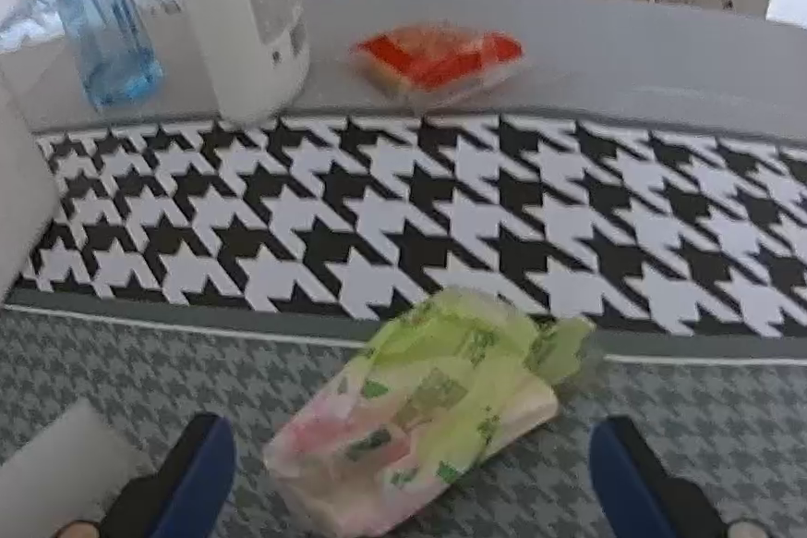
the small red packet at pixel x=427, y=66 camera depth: 251 mm
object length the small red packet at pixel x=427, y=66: 74 mm
